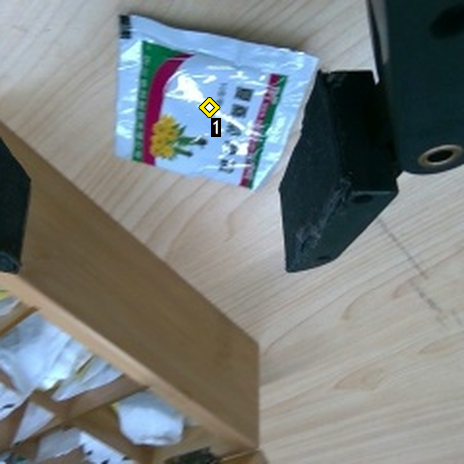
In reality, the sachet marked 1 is 8.2 cm wide.
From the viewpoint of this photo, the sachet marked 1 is 18.7 cm away.
